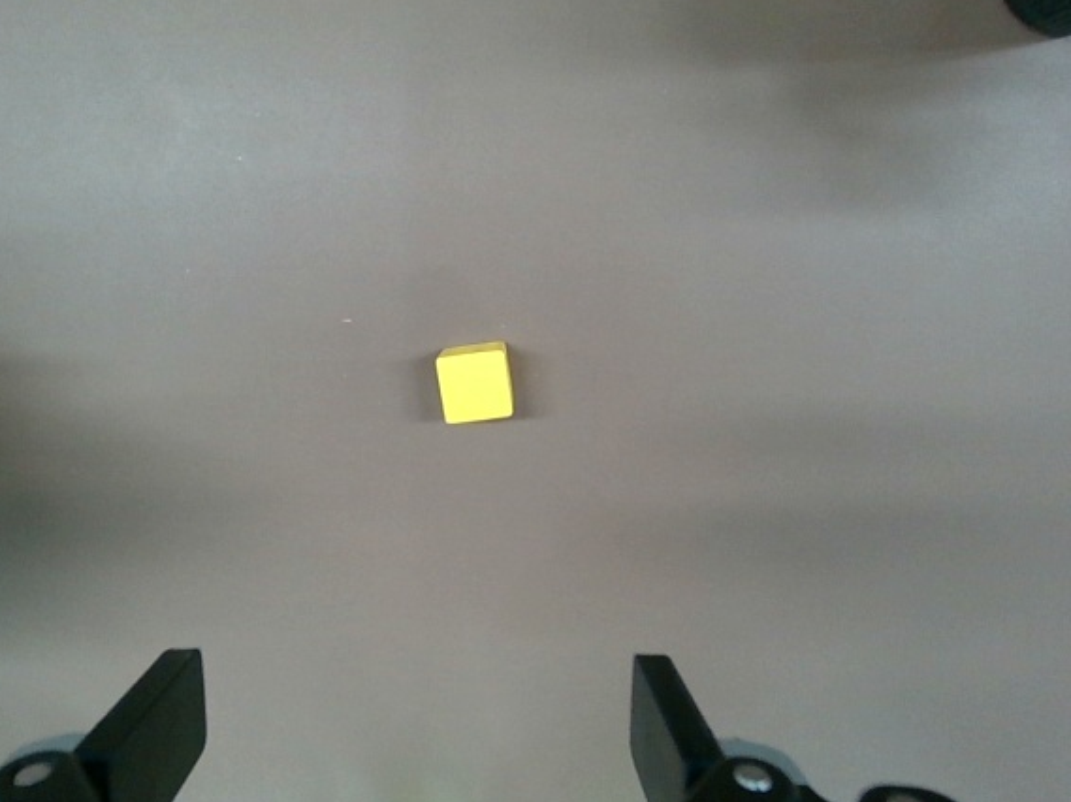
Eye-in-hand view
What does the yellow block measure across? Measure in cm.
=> 5.2 cm
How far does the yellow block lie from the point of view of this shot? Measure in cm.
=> 52.6 cm
